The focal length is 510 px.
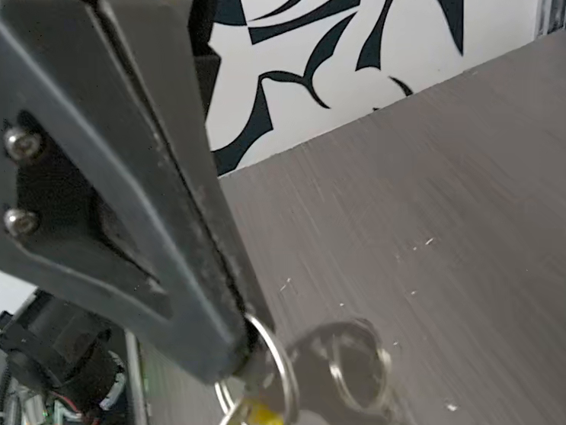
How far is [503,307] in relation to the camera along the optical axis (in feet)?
1.621

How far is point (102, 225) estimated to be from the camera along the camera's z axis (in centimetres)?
13.2

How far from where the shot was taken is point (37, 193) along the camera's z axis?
11.6 centimetres

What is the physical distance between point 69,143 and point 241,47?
64.2 cm

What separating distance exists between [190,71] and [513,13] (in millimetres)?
855

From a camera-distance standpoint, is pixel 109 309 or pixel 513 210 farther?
pixel 513 210

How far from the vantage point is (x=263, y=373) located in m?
0.095

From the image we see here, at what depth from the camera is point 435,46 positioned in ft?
2.658

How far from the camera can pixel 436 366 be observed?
469mm

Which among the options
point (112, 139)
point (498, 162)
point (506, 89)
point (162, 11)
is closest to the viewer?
point (112, 139)

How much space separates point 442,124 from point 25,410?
583 mm

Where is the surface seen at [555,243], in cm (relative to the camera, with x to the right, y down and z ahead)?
(27.5, 2.9, 53.2)

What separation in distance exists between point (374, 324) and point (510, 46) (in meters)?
0.582

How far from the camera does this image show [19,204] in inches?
4.49

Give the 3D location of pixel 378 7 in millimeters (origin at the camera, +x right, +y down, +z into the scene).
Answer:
(135, -279, 741)

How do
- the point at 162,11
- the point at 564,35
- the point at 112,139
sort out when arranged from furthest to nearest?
the point at 564,35 > the point at 162,11 > the point at 112,139

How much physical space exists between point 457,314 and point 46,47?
47.1cm

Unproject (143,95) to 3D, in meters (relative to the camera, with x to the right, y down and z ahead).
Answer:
(-0.029, -0.022, 0.102)

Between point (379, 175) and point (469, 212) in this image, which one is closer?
point (469, 212)

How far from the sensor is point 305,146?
730 mm

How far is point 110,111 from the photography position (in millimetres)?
96

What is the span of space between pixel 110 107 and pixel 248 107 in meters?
0.678

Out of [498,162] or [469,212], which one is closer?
[469,212]
